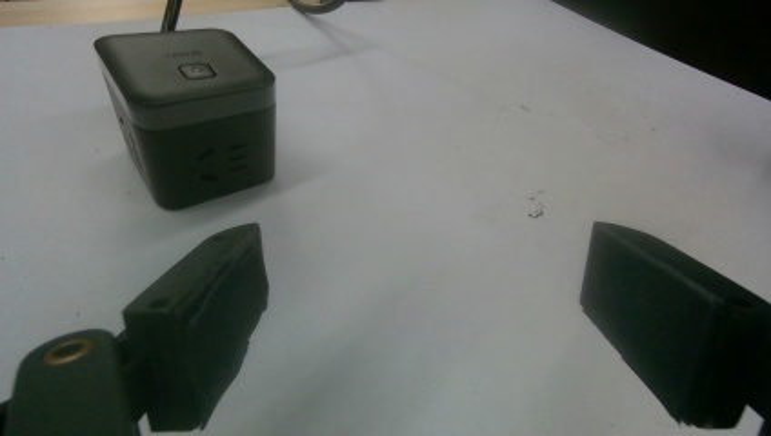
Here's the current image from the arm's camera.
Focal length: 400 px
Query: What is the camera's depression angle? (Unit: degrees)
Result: 46°
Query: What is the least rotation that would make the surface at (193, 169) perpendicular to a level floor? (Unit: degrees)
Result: 0°
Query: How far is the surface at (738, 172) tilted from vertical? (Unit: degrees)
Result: 90°
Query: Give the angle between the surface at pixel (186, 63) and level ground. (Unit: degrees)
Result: 1°
